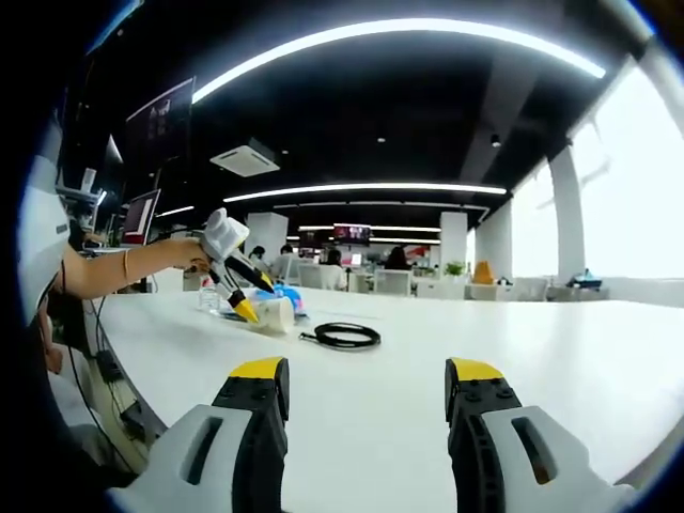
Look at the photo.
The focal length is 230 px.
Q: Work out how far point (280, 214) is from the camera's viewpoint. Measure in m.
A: 5.705 metres, roughly.
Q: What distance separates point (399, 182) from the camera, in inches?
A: Close to 185.2 inches.
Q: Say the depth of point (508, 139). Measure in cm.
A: That's 282.1 centimetres.
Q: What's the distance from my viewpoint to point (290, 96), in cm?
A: About 237.2 centimetres from the camera.
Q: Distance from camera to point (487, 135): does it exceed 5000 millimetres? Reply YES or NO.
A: NO
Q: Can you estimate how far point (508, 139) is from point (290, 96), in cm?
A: roughly 343.7 centimetres
